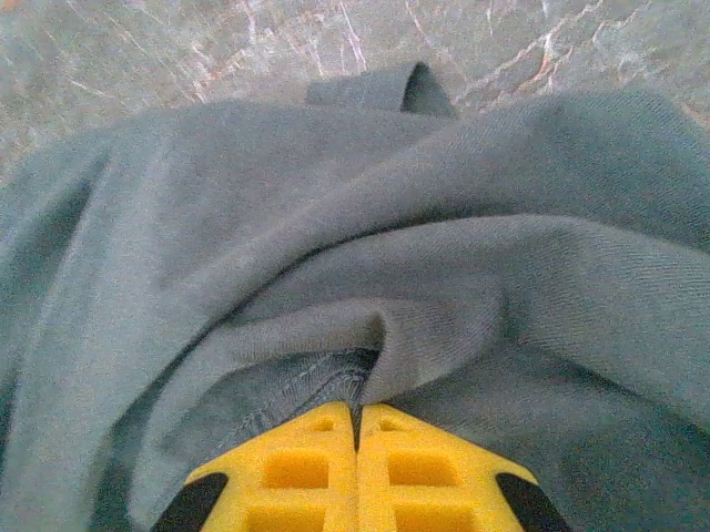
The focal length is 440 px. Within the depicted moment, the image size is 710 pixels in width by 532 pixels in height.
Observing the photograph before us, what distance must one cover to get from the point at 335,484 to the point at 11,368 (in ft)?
0.432

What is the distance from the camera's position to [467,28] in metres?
0.156

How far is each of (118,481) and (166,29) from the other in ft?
0.587

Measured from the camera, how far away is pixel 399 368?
0.092m

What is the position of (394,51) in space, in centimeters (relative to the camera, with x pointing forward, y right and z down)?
(16.3, 1.3, -8.0)

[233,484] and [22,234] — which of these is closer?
[233,484]

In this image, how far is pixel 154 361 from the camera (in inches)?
4.27

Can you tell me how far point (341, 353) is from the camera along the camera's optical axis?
0.100 metres

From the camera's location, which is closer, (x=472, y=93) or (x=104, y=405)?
(x=104, y=405)

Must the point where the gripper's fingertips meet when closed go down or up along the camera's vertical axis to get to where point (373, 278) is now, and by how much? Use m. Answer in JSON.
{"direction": "up", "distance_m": 0.031}

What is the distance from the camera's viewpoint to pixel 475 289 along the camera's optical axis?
0.100 m

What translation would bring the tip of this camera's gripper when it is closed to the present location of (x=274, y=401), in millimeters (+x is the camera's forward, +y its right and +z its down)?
(10, -21, -2)

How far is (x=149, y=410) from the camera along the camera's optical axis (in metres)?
0.113

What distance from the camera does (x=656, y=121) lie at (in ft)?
0.344

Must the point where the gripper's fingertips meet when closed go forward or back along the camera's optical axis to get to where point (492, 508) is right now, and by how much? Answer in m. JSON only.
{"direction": "back", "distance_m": 0.037}

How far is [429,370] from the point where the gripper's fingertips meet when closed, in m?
0.019

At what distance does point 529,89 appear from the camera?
151 mm

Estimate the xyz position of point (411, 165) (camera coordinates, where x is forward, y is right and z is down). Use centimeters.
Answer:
(10.5, 1.2, -2.3)

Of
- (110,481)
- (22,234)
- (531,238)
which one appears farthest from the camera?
(22,234)

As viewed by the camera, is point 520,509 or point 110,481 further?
point 110,481

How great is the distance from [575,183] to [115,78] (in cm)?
19.9

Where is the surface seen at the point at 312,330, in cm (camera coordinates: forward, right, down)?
(9.8, -1.1, 1.5)

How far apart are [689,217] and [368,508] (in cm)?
10.0

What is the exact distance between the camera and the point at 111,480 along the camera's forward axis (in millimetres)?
118

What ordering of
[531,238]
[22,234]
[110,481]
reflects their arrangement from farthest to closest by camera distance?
[22,234] → [110,481] → [531,238]

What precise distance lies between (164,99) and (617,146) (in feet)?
0.582

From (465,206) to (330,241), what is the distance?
0.112 feet
